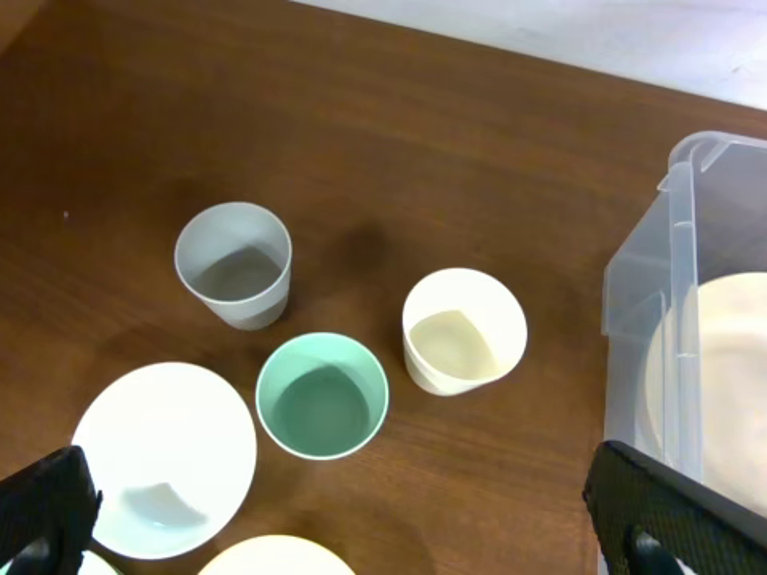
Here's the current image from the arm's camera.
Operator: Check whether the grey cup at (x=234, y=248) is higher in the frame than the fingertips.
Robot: Yes
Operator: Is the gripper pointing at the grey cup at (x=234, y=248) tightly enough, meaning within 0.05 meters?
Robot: No
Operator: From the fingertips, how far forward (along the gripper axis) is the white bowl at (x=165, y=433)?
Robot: About 221 millimeters
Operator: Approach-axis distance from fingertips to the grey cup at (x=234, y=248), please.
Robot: About 301 millimeters
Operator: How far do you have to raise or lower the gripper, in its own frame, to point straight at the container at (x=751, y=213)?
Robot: 39 millimeters down
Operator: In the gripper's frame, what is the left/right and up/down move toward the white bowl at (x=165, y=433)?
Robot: 132 millimeters left and 188 millimeters down
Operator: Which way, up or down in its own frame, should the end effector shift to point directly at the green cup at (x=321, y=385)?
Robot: Down
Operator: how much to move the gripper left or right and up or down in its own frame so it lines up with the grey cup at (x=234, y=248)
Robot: 87 millimeters left and 75 millimeters down
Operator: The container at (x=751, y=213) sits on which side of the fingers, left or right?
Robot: Right
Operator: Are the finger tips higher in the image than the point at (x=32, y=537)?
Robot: Yes
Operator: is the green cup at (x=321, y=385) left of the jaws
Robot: Yes
